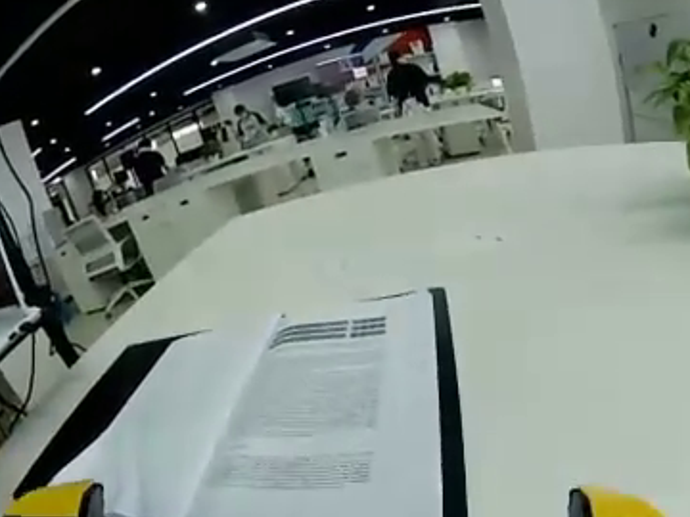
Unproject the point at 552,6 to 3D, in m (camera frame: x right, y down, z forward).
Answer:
(1.360, -1.724, 2.040)

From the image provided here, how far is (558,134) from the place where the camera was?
2.399 m

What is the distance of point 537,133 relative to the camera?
2424mm

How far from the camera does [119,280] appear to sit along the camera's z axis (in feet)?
9.797

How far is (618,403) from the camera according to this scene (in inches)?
9.27

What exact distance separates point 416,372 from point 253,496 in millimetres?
167

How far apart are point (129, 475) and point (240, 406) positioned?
130 millimetres

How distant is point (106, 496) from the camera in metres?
0.273

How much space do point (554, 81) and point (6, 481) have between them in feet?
9.996

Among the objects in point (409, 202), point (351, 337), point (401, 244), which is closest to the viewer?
point (351, 337)

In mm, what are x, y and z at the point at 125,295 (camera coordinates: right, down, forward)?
(-1819, 261, 3007)

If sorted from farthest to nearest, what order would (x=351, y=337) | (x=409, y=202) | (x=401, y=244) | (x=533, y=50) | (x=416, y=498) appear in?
1. (x=533, y=50)
2. (x=409, y=202)
3. (x=401, y=244)
4. (x=351, y=337)
5. (x=416, y=498)

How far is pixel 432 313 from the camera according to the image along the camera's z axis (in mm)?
412

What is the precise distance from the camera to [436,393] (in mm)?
298

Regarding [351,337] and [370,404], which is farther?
[351,337]

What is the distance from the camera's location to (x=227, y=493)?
251 millimetres

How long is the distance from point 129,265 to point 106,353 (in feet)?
8.595

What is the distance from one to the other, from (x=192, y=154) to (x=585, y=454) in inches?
246.62

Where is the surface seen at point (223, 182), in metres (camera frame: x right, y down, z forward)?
(-0.828, -0.540, 2.682)

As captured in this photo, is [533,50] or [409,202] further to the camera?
[533,50]

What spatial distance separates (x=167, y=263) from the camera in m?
2.735

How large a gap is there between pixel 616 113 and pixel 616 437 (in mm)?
2918

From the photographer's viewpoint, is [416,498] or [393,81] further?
[393,81]
